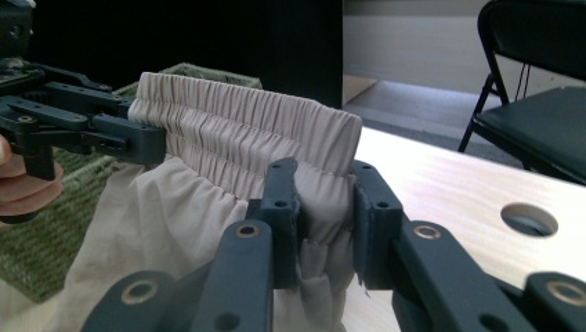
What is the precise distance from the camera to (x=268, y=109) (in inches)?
5.08

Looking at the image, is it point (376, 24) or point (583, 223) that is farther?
point (376, 24)

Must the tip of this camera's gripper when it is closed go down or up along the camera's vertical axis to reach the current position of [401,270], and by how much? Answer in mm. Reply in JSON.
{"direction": "down", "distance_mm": 18}

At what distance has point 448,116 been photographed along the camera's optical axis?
1723 millimetres

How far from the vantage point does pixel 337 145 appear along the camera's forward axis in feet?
0.31

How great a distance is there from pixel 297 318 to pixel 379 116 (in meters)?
1.90

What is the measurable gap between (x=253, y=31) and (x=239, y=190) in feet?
4.31

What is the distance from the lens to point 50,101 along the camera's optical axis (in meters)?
0.20

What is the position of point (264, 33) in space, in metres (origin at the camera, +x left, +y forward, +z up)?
(0.122, 1.316, 0.578)

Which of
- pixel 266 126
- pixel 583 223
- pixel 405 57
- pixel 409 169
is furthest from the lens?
pixel 405 57

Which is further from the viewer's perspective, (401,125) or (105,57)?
(401,125)

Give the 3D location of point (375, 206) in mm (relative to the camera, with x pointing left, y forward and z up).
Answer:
(-20, 74, -10)

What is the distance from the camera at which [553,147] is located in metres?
0.75

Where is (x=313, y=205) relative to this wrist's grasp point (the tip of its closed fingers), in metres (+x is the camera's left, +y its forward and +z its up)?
(0.003, -0.025, -0.005)

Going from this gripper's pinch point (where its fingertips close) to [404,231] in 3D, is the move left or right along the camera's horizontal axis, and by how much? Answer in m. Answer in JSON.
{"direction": "right", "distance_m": 0.018}

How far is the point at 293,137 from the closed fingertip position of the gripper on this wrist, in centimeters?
2.0

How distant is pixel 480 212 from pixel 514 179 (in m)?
0.08

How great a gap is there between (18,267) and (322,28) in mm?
1345

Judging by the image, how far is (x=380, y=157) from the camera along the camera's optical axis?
0.46 meters

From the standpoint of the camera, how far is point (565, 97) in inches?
35.93

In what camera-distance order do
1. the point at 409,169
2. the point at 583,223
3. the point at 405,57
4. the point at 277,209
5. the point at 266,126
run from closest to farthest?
the point at 277,209, the point at 266,126, the point at 583,223, the point at 409,169, the point at 405,57

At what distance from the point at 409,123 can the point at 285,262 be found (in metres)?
1.82

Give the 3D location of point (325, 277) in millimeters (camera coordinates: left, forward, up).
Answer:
(-10, 90, -34)

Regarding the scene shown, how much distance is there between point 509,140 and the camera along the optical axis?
2.747 feet

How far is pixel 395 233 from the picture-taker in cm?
7.5

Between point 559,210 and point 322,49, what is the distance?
1.24 metres

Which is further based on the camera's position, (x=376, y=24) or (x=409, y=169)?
(x=376, y=24)
